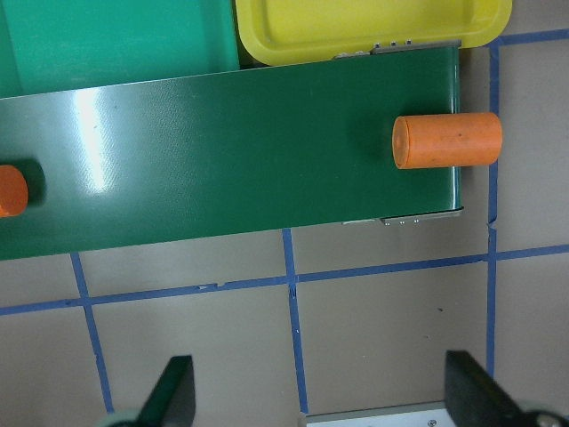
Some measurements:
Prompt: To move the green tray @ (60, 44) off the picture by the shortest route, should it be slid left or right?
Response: left

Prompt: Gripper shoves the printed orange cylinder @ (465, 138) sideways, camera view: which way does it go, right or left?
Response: right

